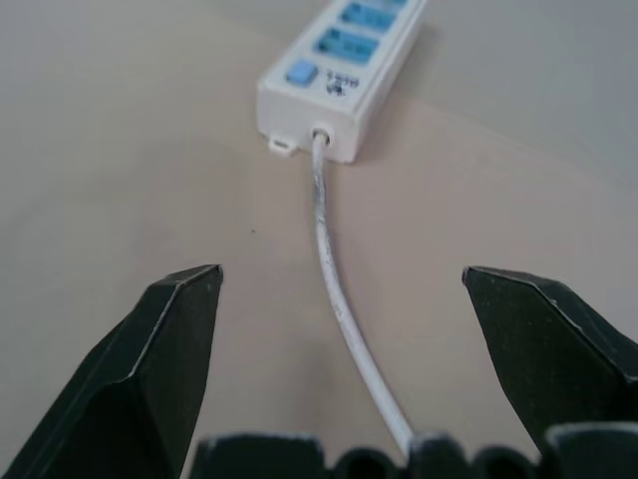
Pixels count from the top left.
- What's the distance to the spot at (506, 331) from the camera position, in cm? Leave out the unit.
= 8.3
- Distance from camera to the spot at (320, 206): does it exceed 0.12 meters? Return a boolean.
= true
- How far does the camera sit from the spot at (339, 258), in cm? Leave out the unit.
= 19.2
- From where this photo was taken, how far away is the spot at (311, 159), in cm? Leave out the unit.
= 23.2
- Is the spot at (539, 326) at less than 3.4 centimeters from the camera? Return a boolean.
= false
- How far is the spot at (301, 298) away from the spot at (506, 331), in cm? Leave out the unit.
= 10.4
